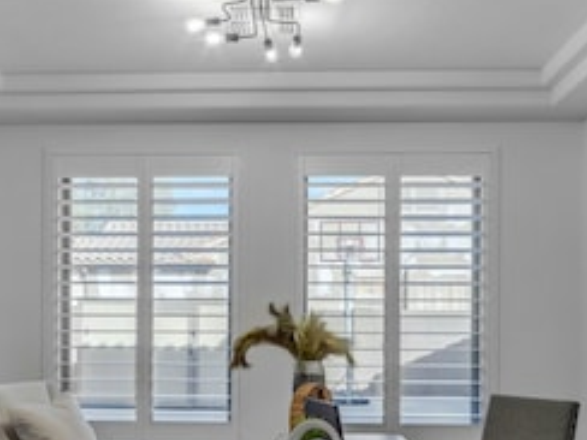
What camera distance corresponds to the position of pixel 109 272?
17.0 ft

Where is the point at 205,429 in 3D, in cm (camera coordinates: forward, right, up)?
(506, -54, -128)

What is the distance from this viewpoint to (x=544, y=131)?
5291mm

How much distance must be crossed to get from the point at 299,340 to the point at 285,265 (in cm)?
101

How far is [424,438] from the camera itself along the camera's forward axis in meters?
5.09

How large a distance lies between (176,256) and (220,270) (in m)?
0.28

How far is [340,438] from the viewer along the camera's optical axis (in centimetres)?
299

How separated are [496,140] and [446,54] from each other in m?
0.85

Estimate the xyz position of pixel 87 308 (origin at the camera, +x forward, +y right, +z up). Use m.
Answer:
(5.15, -1.27, -0.55)

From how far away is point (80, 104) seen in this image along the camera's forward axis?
4.94 m

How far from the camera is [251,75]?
488 cm

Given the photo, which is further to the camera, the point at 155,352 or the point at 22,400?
the point at 155,352

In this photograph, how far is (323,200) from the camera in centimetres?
522

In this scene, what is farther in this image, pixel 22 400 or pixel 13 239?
pixel 13 239

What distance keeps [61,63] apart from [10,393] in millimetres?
1834

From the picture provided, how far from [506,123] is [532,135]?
178 millimetres

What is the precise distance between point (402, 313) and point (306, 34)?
1.80m

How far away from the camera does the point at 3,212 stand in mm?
5227

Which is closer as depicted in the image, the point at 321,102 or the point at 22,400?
the point at 22,400

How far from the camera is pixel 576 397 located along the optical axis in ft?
16.8

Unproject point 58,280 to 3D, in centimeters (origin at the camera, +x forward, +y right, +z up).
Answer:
(518, -145, -38)
